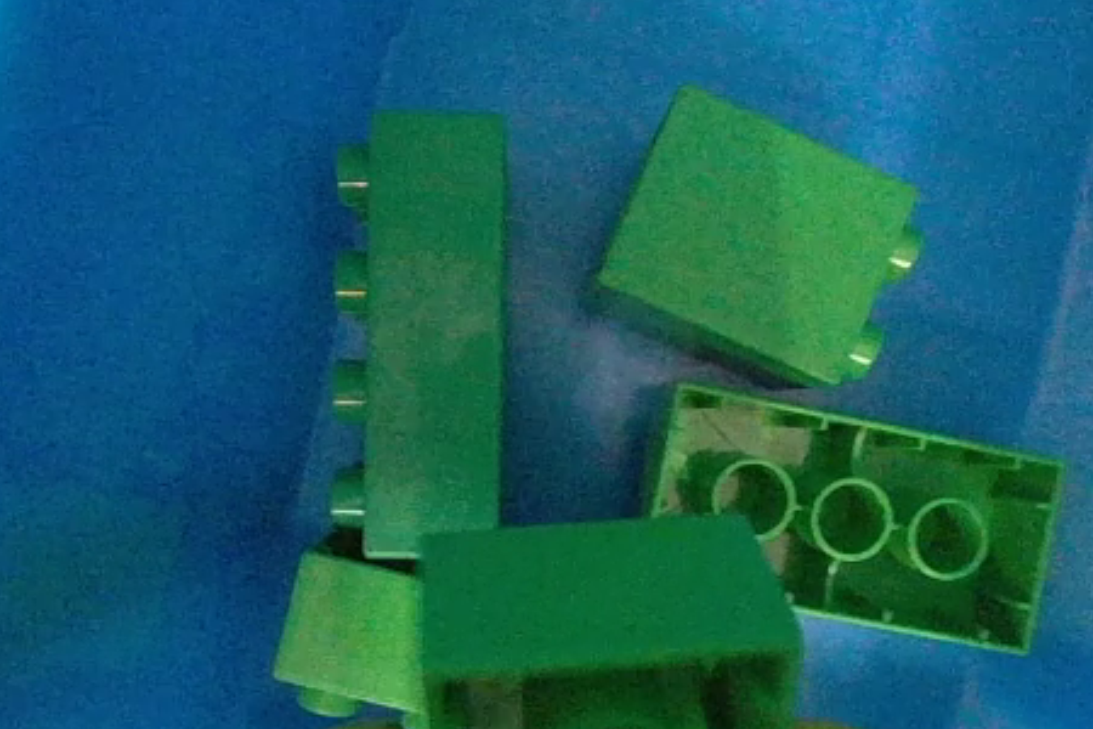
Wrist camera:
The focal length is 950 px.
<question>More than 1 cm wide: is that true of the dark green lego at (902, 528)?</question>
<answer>Yes.</answer>
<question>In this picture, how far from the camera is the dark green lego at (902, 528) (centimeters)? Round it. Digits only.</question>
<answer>15</answer>
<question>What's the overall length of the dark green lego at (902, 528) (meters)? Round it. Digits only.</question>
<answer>0.06</answer>
